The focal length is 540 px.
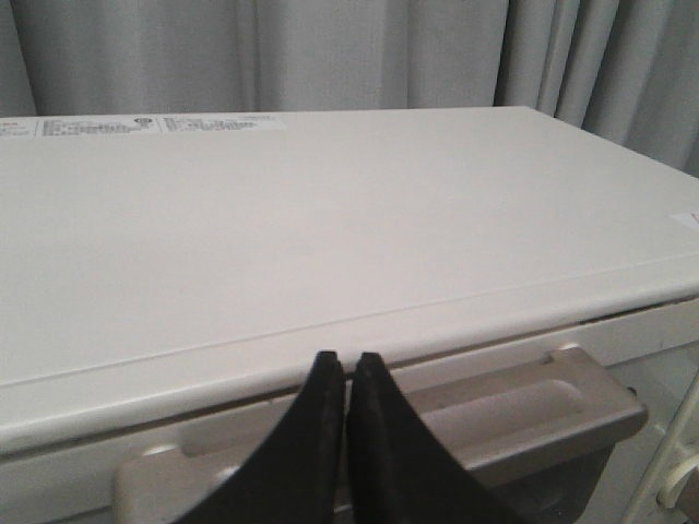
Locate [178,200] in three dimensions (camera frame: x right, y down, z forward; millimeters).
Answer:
(-62, -14, 196)

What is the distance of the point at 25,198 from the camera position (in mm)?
186

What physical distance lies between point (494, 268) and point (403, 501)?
0.117 m

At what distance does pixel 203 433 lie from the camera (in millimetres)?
121

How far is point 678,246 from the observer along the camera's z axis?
199 millimetres

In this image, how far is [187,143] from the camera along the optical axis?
0.247 meters

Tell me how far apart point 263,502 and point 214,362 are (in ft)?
0.204

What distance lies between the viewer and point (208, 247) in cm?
16.9

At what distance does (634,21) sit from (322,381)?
0.552 m

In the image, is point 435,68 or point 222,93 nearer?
point 222,93

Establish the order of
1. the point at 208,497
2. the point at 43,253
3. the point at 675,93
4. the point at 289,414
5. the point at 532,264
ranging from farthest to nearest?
the point at 675,93
the point at 532,264
the point at 43,253
the point at 289,414
the point at 208,497

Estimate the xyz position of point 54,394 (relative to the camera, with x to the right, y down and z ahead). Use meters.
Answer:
(-0.060, 0.031, 0.110)

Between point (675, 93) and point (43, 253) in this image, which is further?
point (675, 93)

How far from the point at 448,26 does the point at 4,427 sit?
17.15 inches

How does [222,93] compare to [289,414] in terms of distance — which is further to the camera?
[222,93]

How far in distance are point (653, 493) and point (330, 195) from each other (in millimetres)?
201

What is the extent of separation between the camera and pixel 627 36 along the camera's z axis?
1.715ft

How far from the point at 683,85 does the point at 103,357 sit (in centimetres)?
67.5

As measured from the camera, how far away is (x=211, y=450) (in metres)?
0.123

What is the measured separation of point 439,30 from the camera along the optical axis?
451mm

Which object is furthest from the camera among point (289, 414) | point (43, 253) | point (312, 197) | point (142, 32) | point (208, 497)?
point (142, 32)

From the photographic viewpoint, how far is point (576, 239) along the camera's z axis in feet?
0.643

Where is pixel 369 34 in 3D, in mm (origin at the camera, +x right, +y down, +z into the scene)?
(14, -152, 400)
